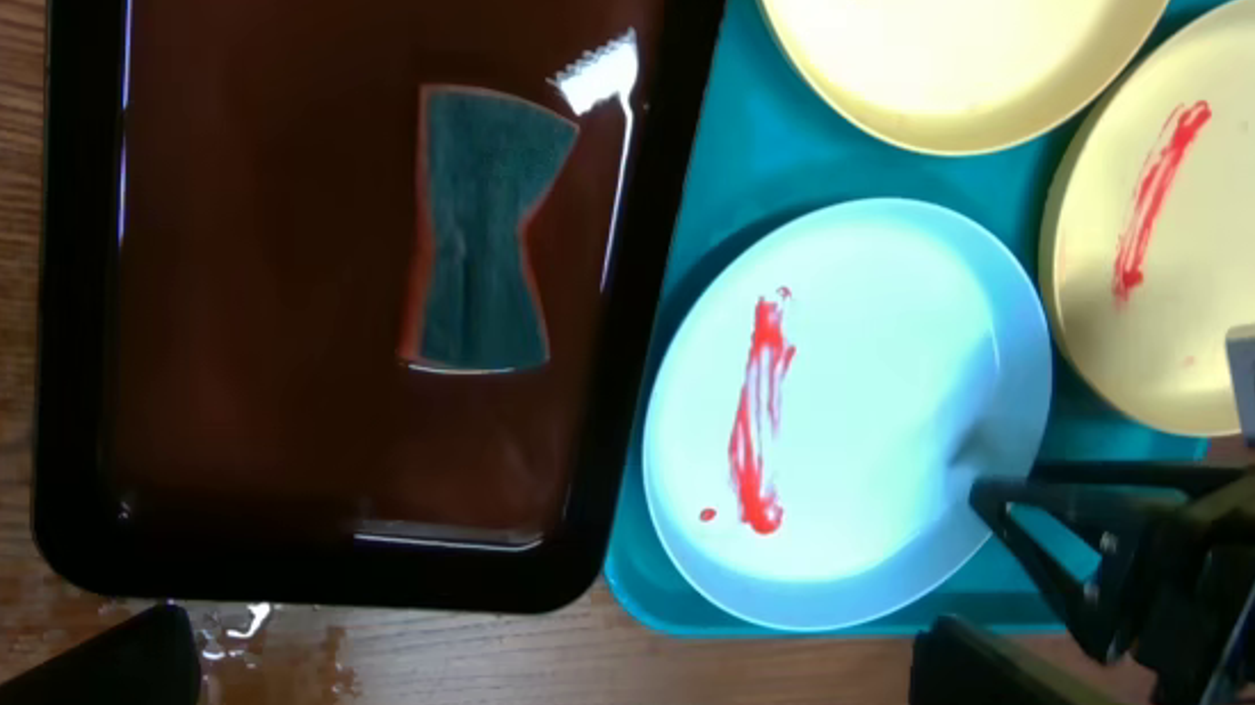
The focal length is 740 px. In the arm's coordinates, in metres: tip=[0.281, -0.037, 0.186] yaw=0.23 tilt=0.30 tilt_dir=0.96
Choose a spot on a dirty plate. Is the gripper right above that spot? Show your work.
Dirty plate: at (852, 391)
Spot straight below the gripper: (441, 350)
Offset right in the picture ≈ 0.176 m
Offset up in the picture ≈ -0.026 m
Picture right, in the arm's axes = (cos(yaw), sin(yaw)) = (cos(0.23), sin(0.23)) = (0.974, 0.228)
Picture up, in the arm's axes = (-sin(yaw), cos(yaw)) = (-0.228, 0.974)
Move = offset right * picture right + offset up * picture up = 0.176 * (0.974, 0.228) + (-0.026) * (-0.228, 0.974) = (0.177, 0.015) m
Goal = tip + move = (0.281, -0.037) + (0.177, 0.015) = (0.458, -0.022) m
Distance to move = sqrt(0.177^2 + 0.015^2) = 0.178 m
Lined up (within 0.02 m)? 0.178 >= 0.02, so no
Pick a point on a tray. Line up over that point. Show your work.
Tray: at (786, 163)
Spot straight below the gripper: (441, 350)
Offset right in the picture ≈ 0.135 m
Offset up in the picture ≈ 0.069 m
Picture right, in the arm's axes = (cos(yaw), sin(yaw)) = (cos(0.23), sin(0.23)) = (0.974, 0.228)
Picture up, in the arm's axes = (-sin(yaw), cos(yaw)) = (-0.228, 0.974)
Move = offset right * picture right + offset up * picture up = 0.135 * (0.974, 0.228) + 0.069 * (-0.228, 0.974) = (0.116, 0.098) m
Goal = tip + move = (0.281, -0.037) + (0.116, 0.098) = (0.397, 0.061) m
Distance to move = sqrt(0.116^2 + 0.098^2) = 0.152 m
Lined up to begin with (within 0.02 m)? 0.152 >= 0.02, so no
